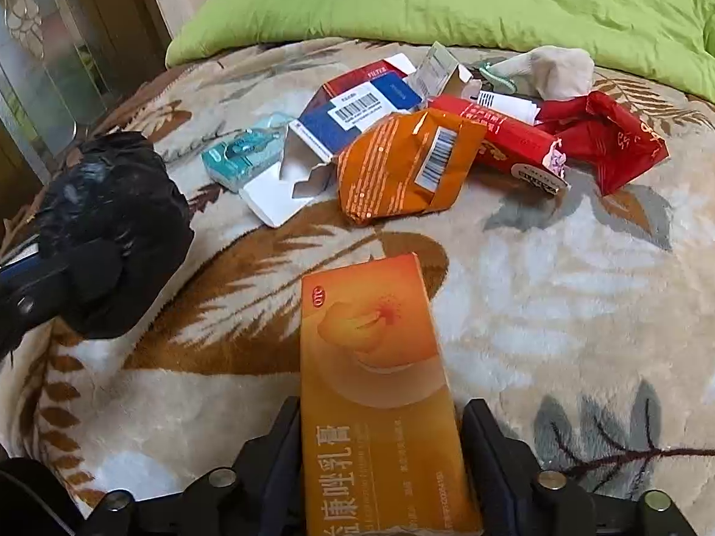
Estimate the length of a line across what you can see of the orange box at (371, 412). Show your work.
Physical size ≈ 4.6 cm
Opposite edges: (300, 430), (450, 394)
Size in pixels = √((450 − 300)² + (430 − 394)²) = 154 px
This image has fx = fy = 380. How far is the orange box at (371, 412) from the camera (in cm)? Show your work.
Depth = focal length × physical size / size in pixels = 380 × 4.6 / 154 = 11.4 cm
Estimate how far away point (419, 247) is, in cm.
18.4
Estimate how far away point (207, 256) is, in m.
0.200
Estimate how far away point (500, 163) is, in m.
0.190
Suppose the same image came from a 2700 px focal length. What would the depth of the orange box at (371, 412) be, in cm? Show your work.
Depth = focal length × physical size / size in pixels = 2700 × 4.6 / 154 = 80.6 cm
